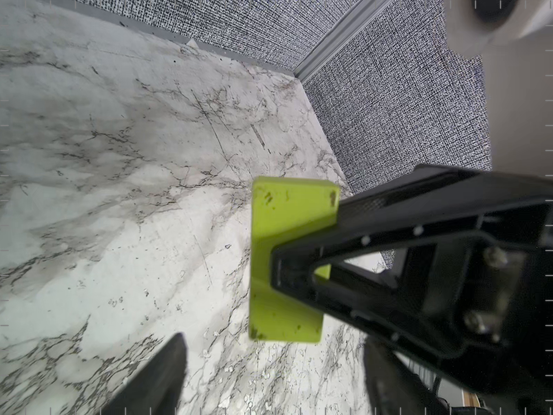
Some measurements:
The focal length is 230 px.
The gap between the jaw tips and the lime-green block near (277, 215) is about two inches.
